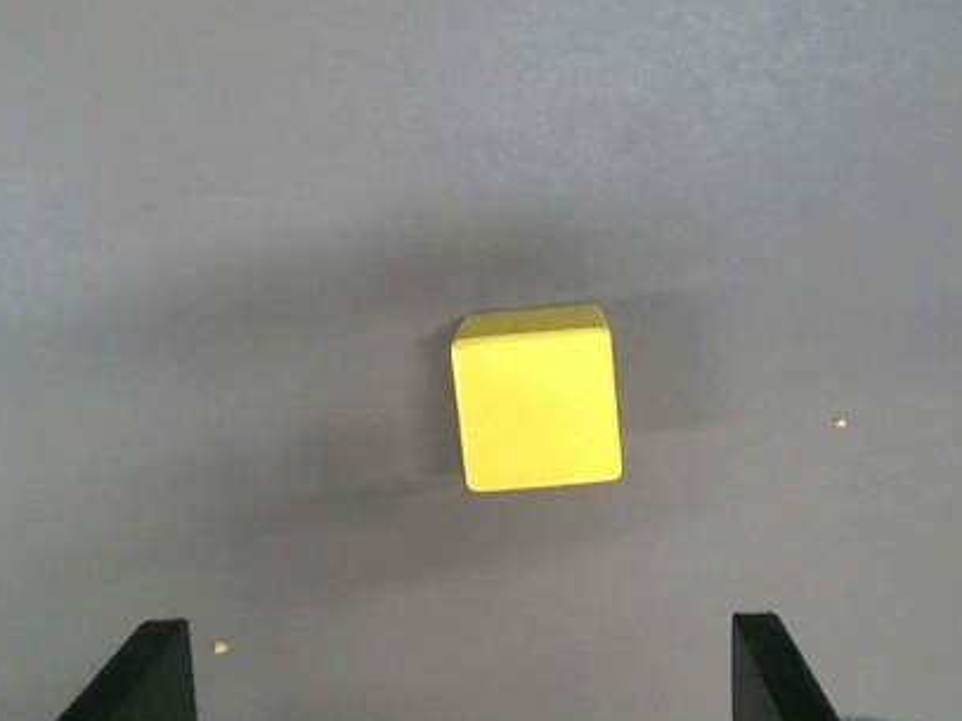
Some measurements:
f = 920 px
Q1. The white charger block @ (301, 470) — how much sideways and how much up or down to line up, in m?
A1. not visible

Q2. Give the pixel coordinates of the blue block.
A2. not in this picture

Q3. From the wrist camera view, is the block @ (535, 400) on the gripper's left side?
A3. no

